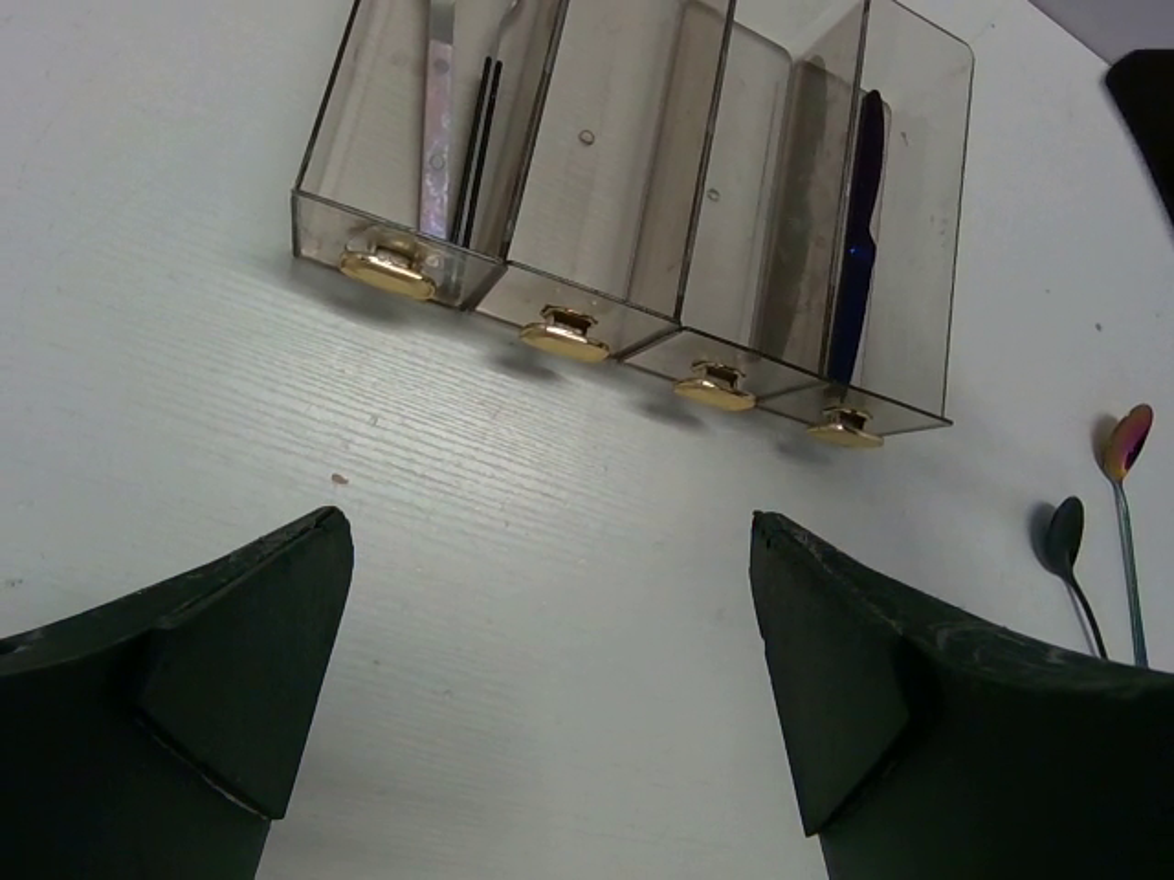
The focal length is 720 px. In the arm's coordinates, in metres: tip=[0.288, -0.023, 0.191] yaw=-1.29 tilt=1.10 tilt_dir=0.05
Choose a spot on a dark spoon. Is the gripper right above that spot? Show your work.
Dark spoon: pixel (1064, 534)
Going straight down, the gripper lands at: (394, 550)
Gap right in the picture ≈ 0.411 m
Gap up in the picture ≈ 0.014 m
Picture right, in the arm's axes = (cos(yaw), sin(yaw)) = (cos(-1.29), sin(-1.29)) = (0.277, -0.961)
Picture up, in the arm's axes = (-sin(yaw), cos(yaw)) = (0.961, 0.277)
Move = gap right * picture right + gap up * picture up = 0.411 * (0.277, -0.961) + 0.014 * (0.961, 0.277) = (0.127, -0.391) m
New position = tip + move = (0.288, -0.023) + (0.127, -0.391) = (0.415, -0.414) m
Distance to move = sqrt(0.127^2 + (-0.391)^2) = 0.411 m
Lined up (within 0.02 m)? 0.411 >= 0.02, so no
